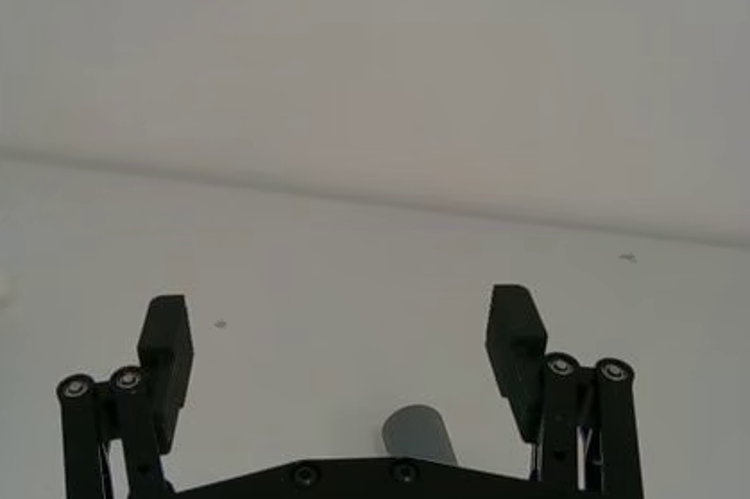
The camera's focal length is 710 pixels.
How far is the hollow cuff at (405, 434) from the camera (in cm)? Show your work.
Physical size ≈ 2.9 cm
Edges: (382, 434), (448, 434)
Size in pixels = 448 - 382 = 66 px
Depth = focal length × physical size / size in pixels = 710 × 2.9 / 66 = 31.2 cm
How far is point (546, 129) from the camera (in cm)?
44.8
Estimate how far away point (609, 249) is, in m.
0.451
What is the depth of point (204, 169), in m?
0.511
